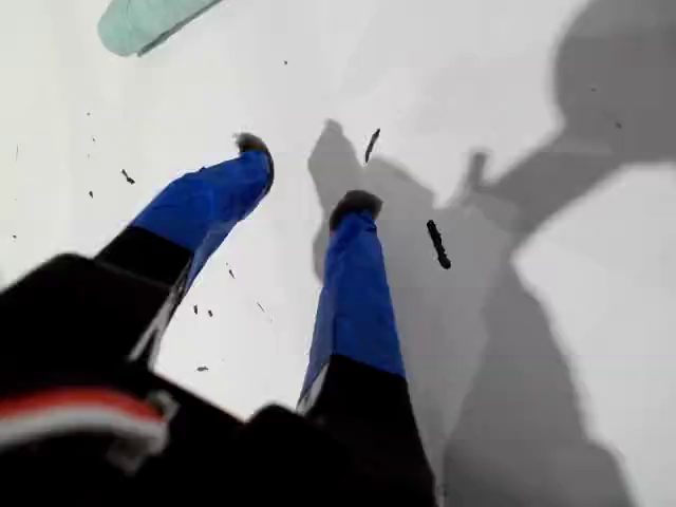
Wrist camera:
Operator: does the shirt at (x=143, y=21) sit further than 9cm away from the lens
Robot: Yes.
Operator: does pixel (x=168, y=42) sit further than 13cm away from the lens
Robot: Yes.
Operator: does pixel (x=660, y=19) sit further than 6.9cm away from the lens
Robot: Yes.
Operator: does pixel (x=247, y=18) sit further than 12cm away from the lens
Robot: Yes.
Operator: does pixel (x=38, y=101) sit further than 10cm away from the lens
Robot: Yes.
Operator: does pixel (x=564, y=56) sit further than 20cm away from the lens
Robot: No.
